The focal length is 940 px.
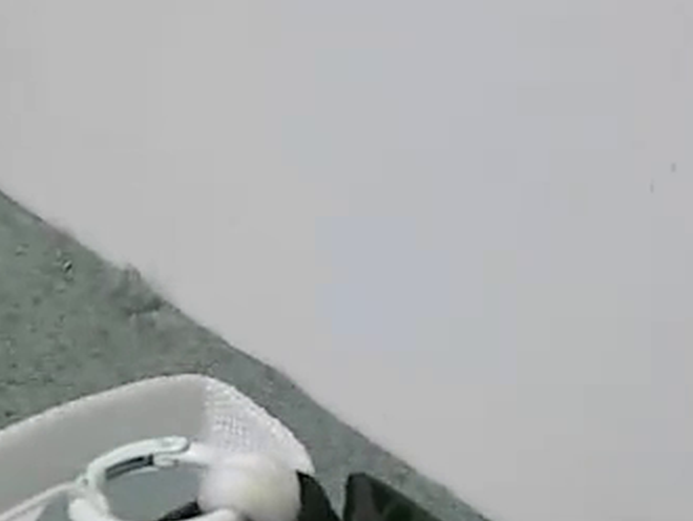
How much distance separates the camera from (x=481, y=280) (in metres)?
0.432

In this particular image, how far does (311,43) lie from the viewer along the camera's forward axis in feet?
1.417

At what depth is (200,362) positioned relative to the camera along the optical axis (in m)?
0.523

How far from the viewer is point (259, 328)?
51.4 centimetres

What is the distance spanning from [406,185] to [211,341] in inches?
6.51

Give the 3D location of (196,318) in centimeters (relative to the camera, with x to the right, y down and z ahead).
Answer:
(-8.6, 3.3, 54.0)

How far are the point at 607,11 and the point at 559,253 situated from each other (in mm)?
101

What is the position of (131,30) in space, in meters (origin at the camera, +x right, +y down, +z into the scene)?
(-0.107, -0.114, 0.482)

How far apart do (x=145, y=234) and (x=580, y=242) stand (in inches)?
9.91

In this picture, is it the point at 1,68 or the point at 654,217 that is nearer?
the point at 654,217

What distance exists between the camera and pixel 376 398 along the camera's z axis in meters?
0.485

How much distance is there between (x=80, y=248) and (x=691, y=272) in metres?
0.363

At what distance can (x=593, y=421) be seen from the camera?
42.7 cm

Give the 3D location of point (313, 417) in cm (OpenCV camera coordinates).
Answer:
(-1.7, 8.4, 50.1)

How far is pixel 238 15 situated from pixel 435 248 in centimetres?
14.1

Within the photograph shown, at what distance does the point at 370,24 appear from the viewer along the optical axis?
41.4 centimetres

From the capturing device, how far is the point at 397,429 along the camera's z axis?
1.587 feet

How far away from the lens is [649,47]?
361mm

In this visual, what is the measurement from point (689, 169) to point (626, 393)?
0.106 meters

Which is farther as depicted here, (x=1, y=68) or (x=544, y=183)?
(x=1, y=68)

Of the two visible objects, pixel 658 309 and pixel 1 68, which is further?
pixel 1 68
